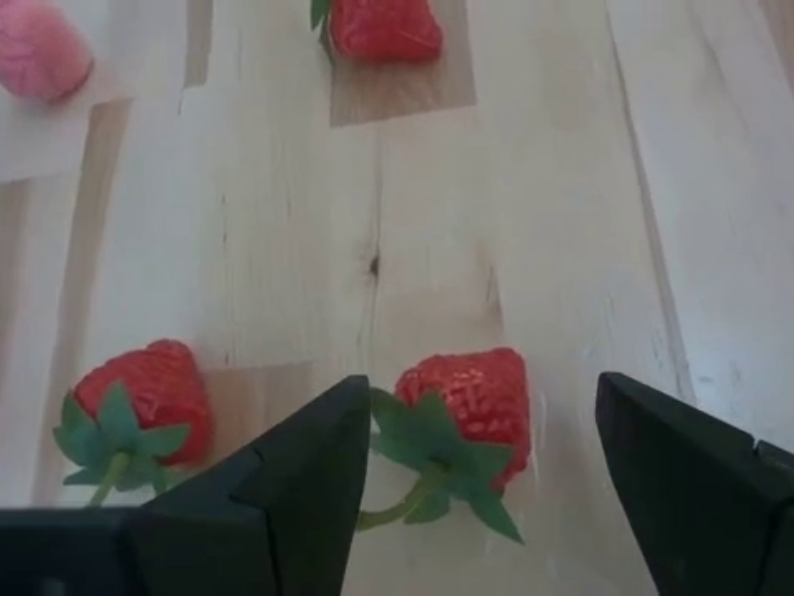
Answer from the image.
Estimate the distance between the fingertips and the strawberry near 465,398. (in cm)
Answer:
0.4 centimeters.
